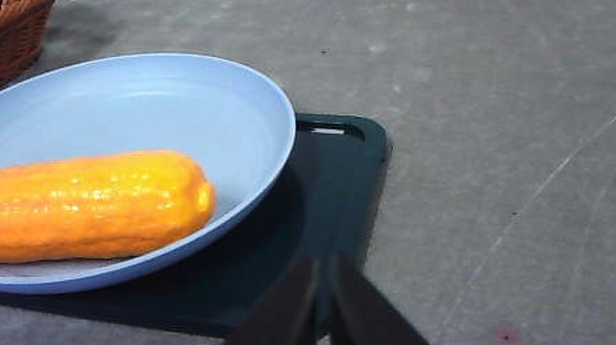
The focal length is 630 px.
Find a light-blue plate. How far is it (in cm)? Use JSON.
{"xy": [170, 103], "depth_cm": 40.5}
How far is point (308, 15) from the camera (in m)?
0.544
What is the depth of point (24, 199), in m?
0.274
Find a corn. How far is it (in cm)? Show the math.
Location: (63, 205)
Edge pixels: (57, 161), (67, 258)
Apparent size = sqrt((67 - 57)**2 + (258 - 161)**2) = 98 px
Physical size ~ 4.4 cm
Distance = focal length * physical size / apparent size = 630 * 4.4 / 98 = 28.3 cm
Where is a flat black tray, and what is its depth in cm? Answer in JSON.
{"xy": [329, 192], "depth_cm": 33.3}
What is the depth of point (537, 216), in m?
0.312
